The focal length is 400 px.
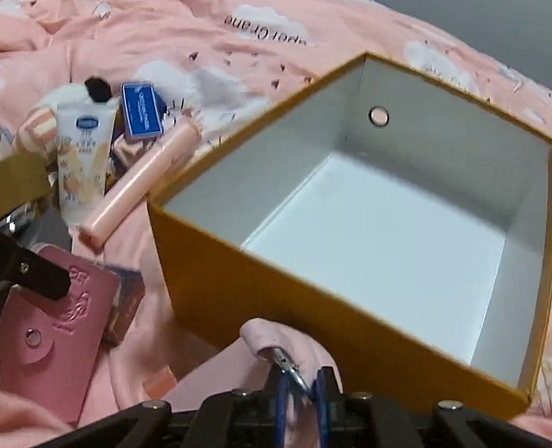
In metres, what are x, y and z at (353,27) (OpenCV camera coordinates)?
(0.144, -0.396, 0.735)

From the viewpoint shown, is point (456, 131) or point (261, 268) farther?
point (456, 131)

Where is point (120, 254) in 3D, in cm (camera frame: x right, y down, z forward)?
(-13.5, 2.3, 33.4)

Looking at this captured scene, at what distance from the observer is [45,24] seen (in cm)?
51.8

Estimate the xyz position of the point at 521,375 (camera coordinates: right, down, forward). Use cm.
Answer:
(12.3, 7.2, 16.7)

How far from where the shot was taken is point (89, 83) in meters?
0.39

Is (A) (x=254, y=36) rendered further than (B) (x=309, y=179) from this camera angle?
Yes

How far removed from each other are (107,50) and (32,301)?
0.41 metres

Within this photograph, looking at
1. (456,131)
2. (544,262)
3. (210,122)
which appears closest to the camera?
(544,262)

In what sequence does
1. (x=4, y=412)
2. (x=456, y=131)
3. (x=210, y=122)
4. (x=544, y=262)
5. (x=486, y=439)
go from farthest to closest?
(x=210, y=122)
(x=456, y=131)
(x=544, y=262)
(x=4, y=412)
(x=486, y=439)

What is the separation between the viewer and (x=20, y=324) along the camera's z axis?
199 millimetres

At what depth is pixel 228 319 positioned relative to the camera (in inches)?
9.50

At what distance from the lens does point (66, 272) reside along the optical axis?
207mm

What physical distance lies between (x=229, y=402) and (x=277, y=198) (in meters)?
0.29

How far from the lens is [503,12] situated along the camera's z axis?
1562 millimetres

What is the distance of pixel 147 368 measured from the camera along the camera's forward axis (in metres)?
0.27

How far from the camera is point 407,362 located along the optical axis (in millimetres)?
171

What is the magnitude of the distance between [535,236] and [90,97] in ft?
1.43

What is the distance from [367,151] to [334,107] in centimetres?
8.6

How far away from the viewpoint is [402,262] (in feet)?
1.14

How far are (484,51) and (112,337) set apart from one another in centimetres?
207.2

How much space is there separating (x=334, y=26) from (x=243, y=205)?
0.57 meters

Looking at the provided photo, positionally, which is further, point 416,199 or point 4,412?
point 416,199
